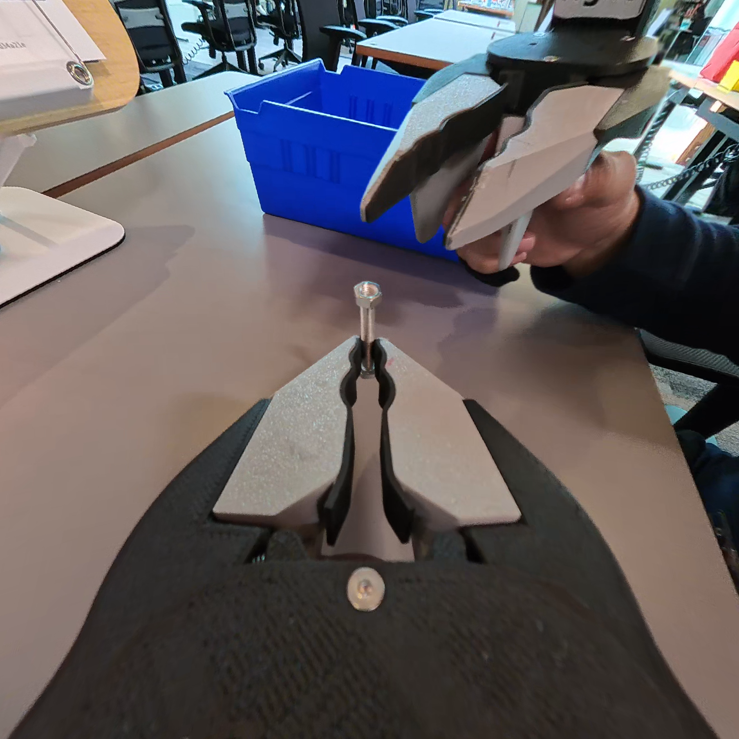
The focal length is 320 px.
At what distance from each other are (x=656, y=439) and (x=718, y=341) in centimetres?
12.8

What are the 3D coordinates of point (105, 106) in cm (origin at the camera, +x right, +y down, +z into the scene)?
(-18.8, -18.7, 22.4)

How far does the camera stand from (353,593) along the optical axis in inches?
1.99

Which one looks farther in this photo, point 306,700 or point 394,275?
point 394,275

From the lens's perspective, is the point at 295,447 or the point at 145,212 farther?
the point at 145,212

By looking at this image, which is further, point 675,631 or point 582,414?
point 582,414

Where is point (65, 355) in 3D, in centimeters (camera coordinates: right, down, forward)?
(-20.0, -1.0, 20.7)

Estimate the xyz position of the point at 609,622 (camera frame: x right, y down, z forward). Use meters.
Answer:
(0.038, 0.040, 0.050)

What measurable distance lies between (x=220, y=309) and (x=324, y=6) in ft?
8.039

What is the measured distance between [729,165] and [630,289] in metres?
2.898

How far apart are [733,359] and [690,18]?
677.4 centimetres

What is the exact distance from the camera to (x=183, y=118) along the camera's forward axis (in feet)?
1.635

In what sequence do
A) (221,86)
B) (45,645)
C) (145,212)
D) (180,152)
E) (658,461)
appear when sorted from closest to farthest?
(45,645)
(658,461)
(145,212)
(180,152)
(221,86)

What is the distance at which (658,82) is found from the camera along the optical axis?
124 millimetres

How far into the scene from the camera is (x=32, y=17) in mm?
187

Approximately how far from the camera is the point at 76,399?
189 mm

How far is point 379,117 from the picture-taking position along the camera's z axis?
1.343 ft

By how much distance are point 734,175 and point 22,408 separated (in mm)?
3185

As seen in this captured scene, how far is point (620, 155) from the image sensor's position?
0.160 meters

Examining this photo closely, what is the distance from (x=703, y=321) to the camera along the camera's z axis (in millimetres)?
253

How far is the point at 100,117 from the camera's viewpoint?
46.3 cm

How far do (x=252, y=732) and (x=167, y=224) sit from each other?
382 mm

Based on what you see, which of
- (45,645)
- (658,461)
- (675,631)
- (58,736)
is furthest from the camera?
(658,461)
